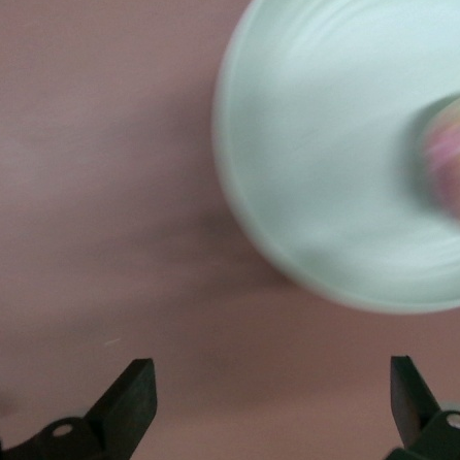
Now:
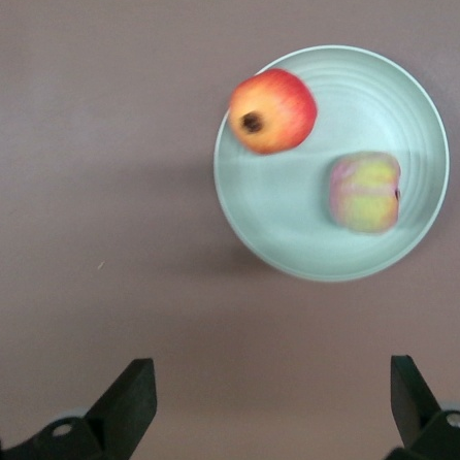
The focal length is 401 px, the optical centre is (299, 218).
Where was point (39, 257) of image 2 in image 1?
[35, 349]
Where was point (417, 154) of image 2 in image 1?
out of view
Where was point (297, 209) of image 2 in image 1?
[372, 208]
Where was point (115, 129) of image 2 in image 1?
[66, 158]
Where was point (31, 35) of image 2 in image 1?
out of view
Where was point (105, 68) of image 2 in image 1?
[17, 68]
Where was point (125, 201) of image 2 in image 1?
[117, 255]
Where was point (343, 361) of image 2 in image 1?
out of view
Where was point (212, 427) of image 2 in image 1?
out of view
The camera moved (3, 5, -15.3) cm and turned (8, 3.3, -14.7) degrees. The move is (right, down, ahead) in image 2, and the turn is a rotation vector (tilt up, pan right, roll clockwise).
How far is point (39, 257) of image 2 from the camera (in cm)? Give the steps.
Match in image 1: (35, 349)
Lens distortion: small
Corrected for the turn = (35, 349) rotated by (-8, -3.3, 14.7) degrees = (-48, 338)
Parallax in x = -48 - 39 = -87 px
Pixels from centre = -48 - 299 = -347 px
Depth = (focal length * move right - pixels from centre * move ahead) / parallax = (401 * 3 - (-347) * (-15.3)) / (-87) = (1203 - 5309.1) / (-87) = -4106.1 / (-87) = 47.2 cm
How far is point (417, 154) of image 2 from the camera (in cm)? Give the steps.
Match in image 1: out of view, so can't triangulate
Depth ≈ 39.0 cm
